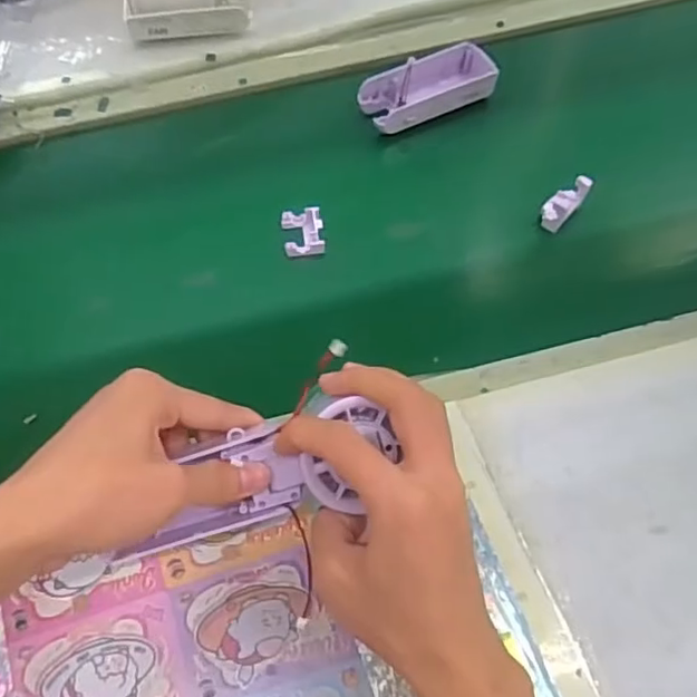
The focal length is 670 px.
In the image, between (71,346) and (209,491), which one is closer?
(209,491)

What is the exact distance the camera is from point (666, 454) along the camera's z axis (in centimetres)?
42.6

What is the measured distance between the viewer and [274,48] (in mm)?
597

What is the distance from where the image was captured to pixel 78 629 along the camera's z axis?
0.356 metres

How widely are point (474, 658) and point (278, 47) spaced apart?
51.5 cm

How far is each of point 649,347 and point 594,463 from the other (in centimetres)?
9.0

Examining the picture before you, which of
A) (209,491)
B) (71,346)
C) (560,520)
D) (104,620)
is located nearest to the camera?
(209,491)

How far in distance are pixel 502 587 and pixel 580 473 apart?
0.287ft

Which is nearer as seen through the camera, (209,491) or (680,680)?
(209,491)

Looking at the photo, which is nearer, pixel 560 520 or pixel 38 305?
pixel 560 520

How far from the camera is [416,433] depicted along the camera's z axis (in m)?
0.304

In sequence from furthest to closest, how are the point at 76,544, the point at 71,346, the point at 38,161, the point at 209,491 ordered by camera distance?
the point at 38,161 → the point at 71,346 → the point at 209,491 → the point at 76,544

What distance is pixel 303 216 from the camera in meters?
0.510

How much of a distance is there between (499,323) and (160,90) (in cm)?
34.8

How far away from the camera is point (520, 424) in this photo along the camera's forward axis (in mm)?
434

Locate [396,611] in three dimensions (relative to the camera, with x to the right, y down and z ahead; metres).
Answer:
(0.020, 0.111, 0.283)

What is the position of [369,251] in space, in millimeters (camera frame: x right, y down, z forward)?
(15, -72, 511)

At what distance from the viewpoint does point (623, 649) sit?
0.375m

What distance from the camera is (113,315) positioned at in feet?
1.643

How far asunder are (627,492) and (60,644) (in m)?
0.338

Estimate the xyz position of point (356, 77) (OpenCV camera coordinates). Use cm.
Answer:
(0.5, -22.5, 57.1)

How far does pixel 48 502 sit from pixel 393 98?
17.46 inches

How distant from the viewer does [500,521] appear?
1.313 ft
